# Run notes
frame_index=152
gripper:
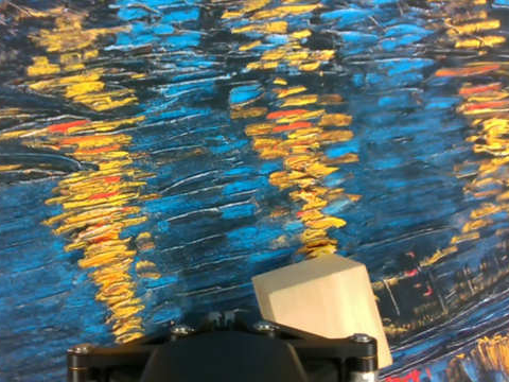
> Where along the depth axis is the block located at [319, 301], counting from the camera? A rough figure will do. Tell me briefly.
About 275 mm.
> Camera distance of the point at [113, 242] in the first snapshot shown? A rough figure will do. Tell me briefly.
Looks like 313 mm.
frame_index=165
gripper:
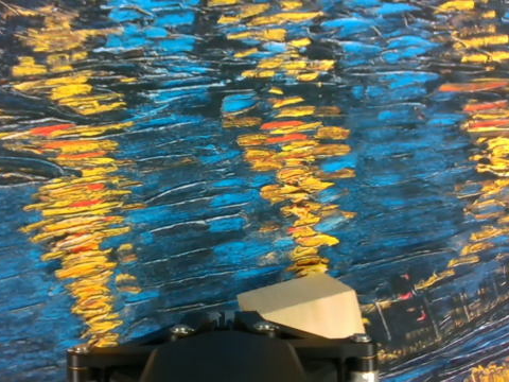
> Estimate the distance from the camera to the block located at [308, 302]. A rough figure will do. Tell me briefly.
About 260 mm from the camera.
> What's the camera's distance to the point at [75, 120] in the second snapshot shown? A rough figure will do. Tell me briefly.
Close to 297 mm.
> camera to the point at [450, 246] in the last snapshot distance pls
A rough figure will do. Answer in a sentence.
The camera is 334 mm from the point at [450, 246] in the last snapshot.
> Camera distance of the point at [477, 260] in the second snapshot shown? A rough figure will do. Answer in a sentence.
The camera is 338 mm from the point at [477, 260] in the second snapshot shown.
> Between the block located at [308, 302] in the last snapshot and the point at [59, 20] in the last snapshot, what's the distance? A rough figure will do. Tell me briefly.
228 mm or so.
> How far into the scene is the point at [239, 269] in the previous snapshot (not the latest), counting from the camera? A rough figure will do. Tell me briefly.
About 326 mm from the camera.
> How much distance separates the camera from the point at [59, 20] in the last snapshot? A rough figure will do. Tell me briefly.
Its depth is about 296 mm.
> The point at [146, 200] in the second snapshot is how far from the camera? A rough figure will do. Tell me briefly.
I'd estimate 303 mm.
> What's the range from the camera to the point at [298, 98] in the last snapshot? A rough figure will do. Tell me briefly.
Somewhere near 319 mm.
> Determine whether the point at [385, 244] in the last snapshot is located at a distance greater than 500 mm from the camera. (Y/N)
N
